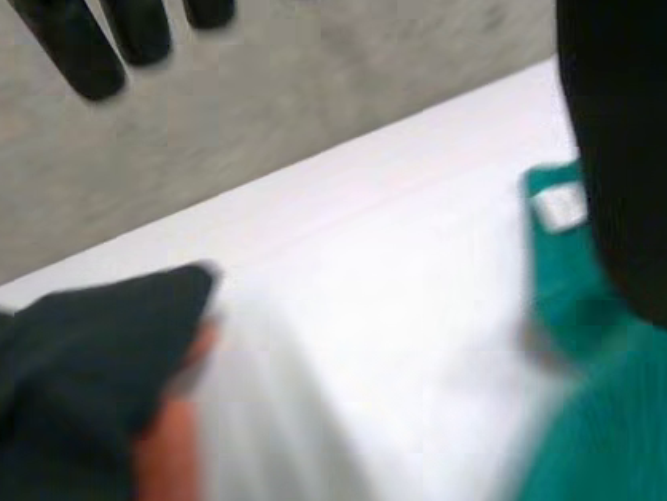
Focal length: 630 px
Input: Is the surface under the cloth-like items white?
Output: Yes, it's white.
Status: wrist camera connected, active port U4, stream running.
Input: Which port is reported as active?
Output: The active port is U4.
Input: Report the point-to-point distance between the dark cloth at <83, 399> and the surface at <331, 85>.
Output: 45.5 centimeters
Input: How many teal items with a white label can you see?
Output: You can see one teal item with a white label.
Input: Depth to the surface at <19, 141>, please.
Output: 58.6 centimeters
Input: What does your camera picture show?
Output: A blurry view of a white surface with dark, orange, whitish and teal cloth-like items on it, a grey area beyond, and black gripper parts at the edges.
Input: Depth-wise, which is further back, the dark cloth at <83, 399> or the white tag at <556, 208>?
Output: the white tag
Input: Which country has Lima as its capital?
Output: Peru
